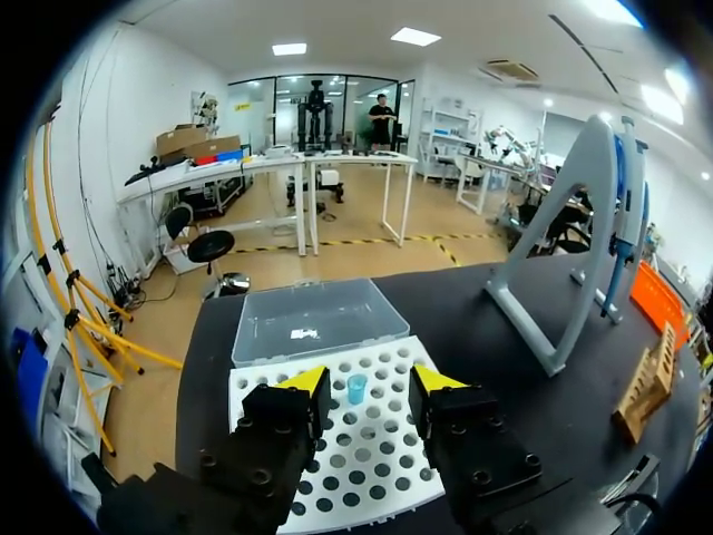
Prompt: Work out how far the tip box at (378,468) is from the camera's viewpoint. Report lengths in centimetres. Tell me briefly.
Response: From the lens, the tip box at (378,468) is about 9.1 centimetres away.

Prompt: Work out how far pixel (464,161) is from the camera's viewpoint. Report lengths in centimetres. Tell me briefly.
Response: From the lens, pixel (464,161) is about 291.2 centimetres away.

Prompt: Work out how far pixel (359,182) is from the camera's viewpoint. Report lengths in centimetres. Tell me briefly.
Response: From the lens, pixel (359,182) is about 362.0 centimetres away.

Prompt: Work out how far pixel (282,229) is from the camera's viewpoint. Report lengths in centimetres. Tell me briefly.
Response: From the lens, pixel (282,229) is about 212.5 centimetres away.

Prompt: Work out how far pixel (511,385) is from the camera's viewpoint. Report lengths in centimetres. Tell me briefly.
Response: From the lens, pixel (511,385) is about 19.3 centimetres away.

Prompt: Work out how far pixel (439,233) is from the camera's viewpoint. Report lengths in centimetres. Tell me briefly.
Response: From the lens, pixel (439,233) is about 227.5 centimetres away.

